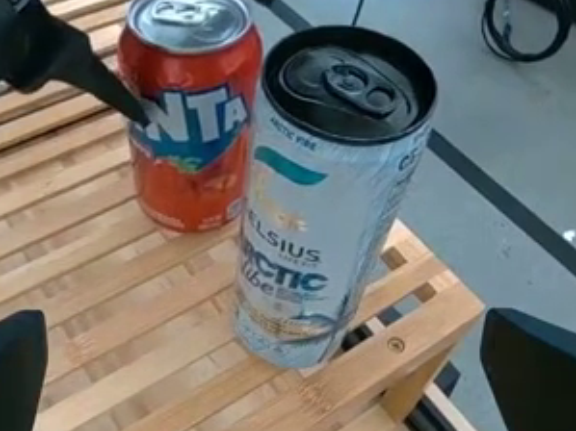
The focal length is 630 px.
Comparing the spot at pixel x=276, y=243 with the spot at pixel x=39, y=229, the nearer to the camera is the spot at pixel x=276, y=243.
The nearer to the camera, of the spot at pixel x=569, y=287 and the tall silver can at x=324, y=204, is the tall silver can at x=324, y=204.
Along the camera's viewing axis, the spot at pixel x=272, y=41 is 82 inches out.
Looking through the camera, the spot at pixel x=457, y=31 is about 88 inches away.
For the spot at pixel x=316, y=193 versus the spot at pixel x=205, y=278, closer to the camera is the spot at pixel x=316, y=193.
